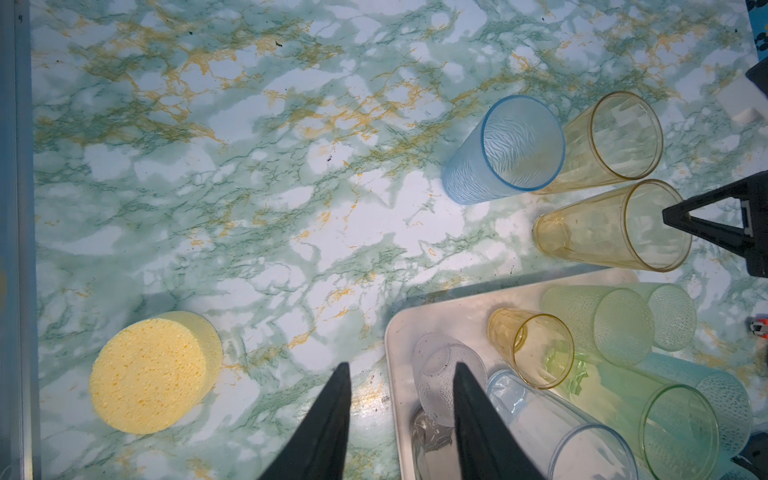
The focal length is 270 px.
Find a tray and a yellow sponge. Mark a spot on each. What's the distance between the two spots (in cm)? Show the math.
Tray: at (457, 317), depth ≈ 35.5 cm
Yellow sponge: at (158, 364), depth ≈ 26.9 cm
Gap across the image ≈ 31.9 cm
Depth gap = 35.5 - 26.9 = 8.6 cm
Distance = sqrt(gap across the image^2 + depth gap^2) = sqrt(31.9^2 + 8.6^2) = 33.0 cm
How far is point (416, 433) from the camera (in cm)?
32.1
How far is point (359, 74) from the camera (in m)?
0.366
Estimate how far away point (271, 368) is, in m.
0.317
